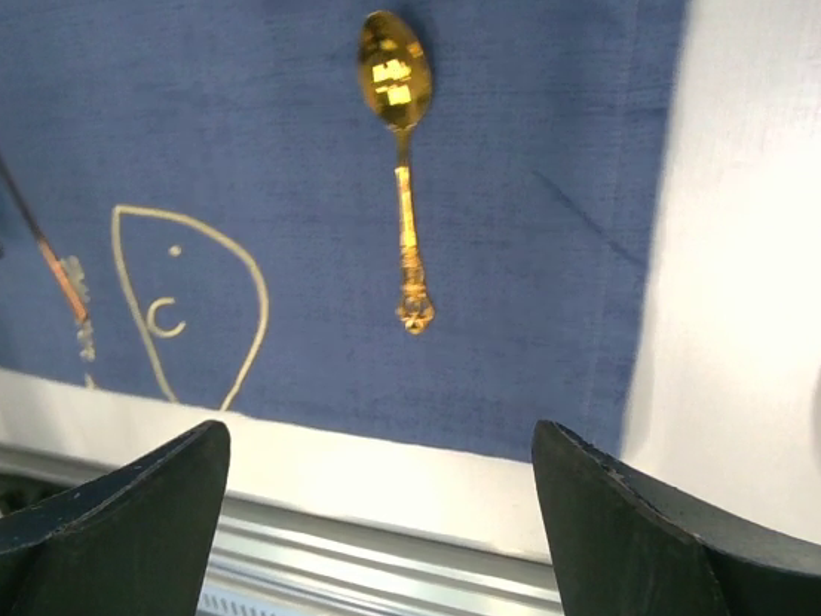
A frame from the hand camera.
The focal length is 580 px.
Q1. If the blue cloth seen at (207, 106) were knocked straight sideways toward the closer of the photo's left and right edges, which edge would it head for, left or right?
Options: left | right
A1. left

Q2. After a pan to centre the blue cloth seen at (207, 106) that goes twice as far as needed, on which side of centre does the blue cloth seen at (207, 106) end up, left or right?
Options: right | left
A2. right

